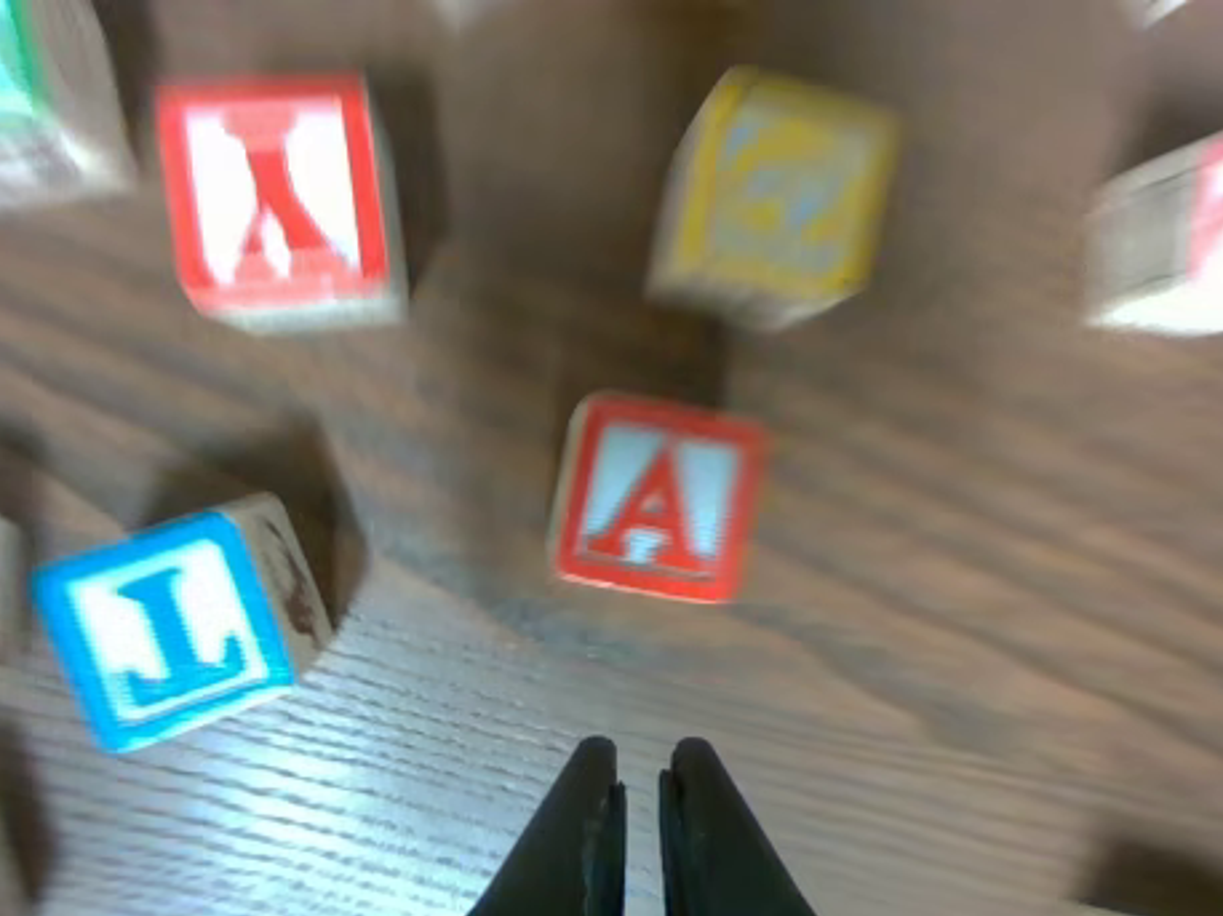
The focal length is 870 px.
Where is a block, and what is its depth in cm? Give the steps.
Location: (182, 612)
Opposite edges: (152, 530), (222, 717)
Size in pixels = √((222 − 152)² + (717 − 530)²) = 200 px
Physical size ≈ 3.1 cm
Depth = focal length × physical size ÷ size in pixels = 870 × 3.1 ÷ 200 = 13.5 cm
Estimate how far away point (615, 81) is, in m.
0.166
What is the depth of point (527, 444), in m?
0.167
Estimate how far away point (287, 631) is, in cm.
13.7
